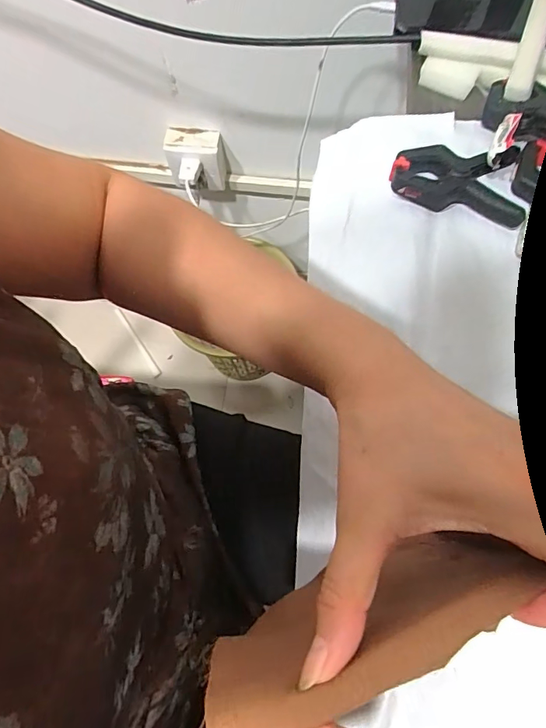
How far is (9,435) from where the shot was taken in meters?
0.16

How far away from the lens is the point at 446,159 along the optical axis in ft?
1.23

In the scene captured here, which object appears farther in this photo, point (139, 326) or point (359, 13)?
point (139, 326)

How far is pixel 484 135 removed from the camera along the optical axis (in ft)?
1.35

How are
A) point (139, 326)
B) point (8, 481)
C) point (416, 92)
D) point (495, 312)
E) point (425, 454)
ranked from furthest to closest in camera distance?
point (139, 326) → point (416, 92) → point (495, 312) → point (425, 454) → point (8, 481)

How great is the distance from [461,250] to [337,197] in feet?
0.39

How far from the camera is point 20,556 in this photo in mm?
157

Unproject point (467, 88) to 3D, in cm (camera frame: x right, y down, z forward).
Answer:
(18.1, -25.7, 42.0)

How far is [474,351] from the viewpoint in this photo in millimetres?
353

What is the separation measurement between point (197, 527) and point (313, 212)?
0.29 meters

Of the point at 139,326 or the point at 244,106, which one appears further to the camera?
the point at 139,326

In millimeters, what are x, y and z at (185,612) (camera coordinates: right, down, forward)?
(-65, 186, 337)

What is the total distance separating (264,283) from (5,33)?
671 millimetres

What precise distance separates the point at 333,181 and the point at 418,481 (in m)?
0.32

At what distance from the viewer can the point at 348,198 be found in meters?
0.41

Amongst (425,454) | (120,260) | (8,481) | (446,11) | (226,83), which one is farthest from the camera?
(226,83)

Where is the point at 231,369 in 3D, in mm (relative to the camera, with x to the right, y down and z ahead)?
(-93, 13, 1005)

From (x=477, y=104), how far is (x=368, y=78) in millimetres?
227

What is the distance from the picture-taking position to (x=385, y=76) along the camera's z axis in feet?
1.90

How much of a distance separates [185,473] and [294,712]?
25.5cm

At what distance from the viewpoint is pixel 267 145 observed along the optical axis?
0.71 m

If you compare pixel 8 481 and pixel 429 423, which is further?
pixel 429 423

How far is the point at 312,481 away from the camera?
1.157 feet
